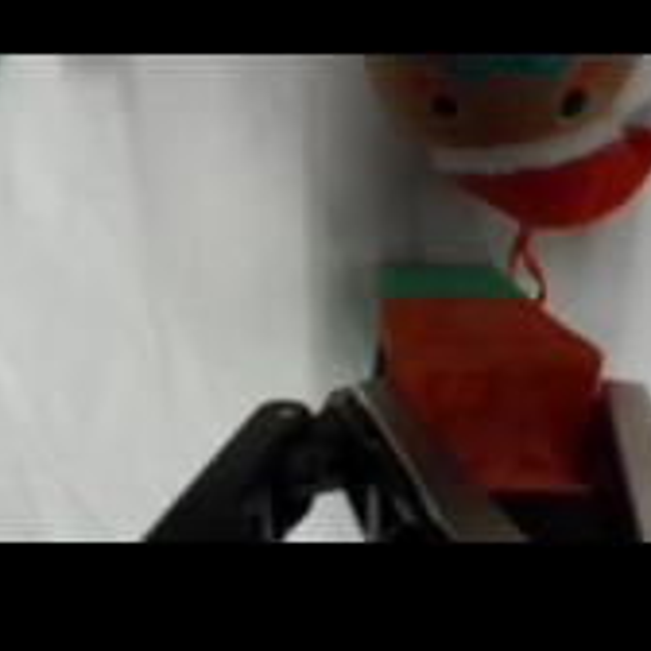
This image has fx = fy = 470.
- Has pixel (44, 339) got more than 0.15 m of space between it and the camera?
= yep
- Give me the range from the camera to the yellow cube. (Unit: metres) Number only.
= not in this picture
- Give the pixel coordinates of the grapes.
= not found
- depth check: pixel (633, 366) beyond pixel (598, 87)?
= yep
